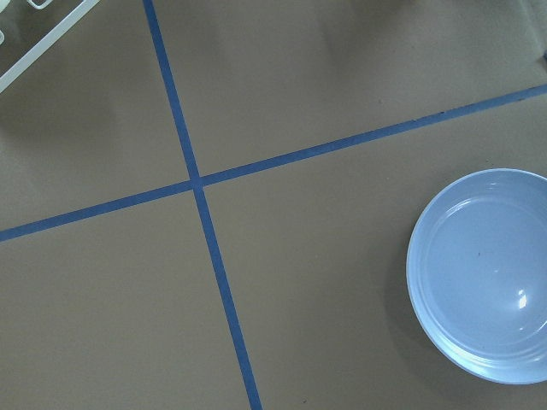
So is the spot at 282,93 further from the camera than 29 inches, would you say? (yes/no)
no
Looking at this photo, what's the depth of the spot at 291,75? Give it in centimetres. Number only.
41.1
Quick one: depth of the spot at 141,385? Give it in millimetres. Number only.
364
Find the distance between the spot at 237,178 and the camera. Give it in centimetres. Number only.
39.5
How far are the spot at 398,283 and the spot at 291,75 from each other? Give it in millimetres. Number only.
236
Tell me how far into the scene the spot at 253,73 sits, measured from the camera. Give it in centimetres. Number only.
41.0
